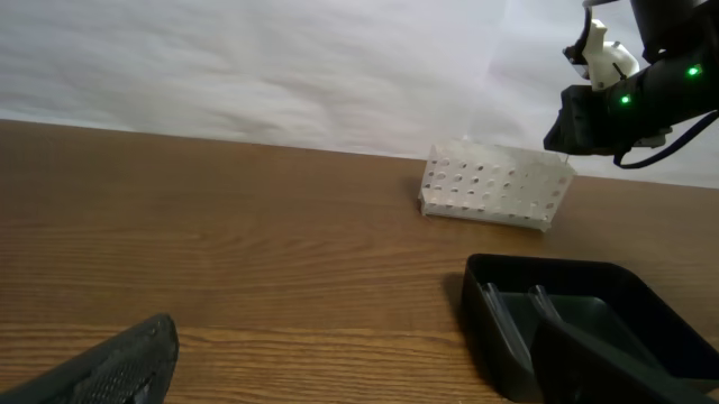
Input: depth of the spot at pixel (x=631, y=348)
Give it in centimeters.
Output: 34
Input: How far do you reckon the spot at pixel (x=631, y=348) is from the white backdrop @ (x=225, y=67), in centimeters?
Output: 61
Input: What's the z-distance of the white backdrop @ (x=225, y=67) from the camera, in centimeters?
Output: 56
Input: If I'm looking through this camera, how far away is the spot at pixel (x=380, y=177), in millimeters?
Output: 574
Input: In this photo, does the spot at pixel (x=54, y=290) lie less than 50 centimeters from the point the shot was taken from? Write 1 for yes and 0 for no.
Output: 1
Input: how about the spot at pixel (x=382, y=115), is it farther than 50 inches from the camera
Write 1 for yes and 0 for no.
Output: 0
